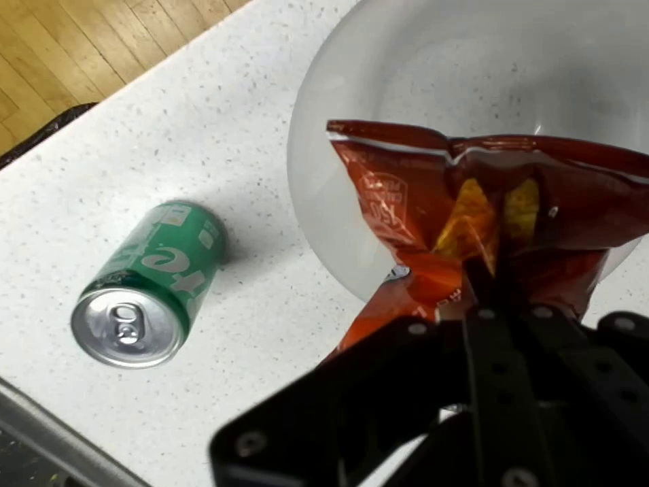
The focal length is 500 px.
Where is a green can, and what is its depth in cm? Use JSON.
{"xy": [138, 303], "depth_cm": 24.9}
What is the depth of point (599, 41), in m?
0.27
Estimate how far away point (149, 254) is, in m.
0.27
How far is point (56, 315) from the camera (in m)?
0.37
